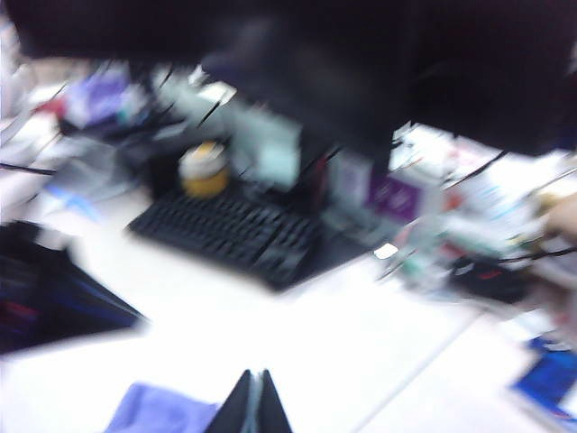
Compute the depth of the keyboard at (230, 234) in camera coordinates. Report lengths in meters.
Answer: 0.722 m
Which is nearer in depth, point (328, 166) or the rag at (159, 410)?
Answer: the rag at (159, 410)
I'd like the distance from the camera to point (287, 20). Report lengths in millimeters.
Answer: 507 mm
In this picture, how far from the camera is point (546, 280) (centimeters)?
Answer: 60.8 cm
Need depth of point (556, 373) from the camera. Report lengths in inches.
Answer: 19.1 in
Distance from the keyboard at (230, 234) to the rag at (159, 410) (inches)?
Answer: 12.5 in
